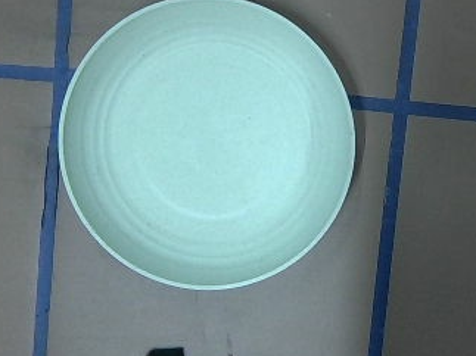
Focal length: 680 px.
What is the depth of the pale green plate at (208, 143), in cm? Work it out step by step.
Physical size: about 20.1 cm
Opposite edges: (59, 142), (355, 142)
Size in the image = 355 - 59 = 296 px
Distance = focal length * physical size / size in the image = 680 * 20.1 / 296 = 46.2 cm
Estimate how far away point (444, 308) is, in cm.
49.4
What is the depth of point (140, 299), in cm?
49.6
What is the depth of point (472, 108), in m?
0.48
